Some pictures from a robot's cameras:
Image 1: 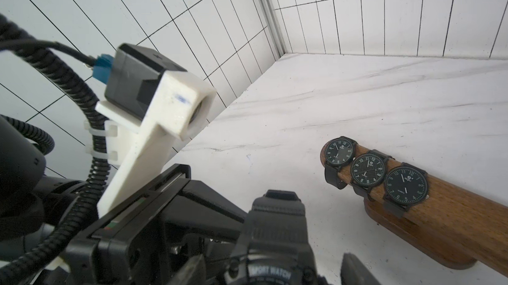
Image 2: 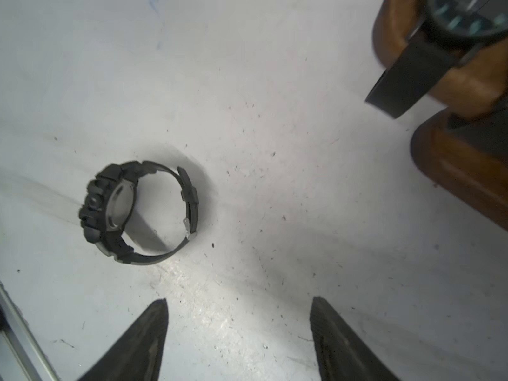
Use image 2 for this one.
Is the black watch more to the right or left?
left
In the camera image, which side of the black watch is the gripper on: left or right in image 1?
left
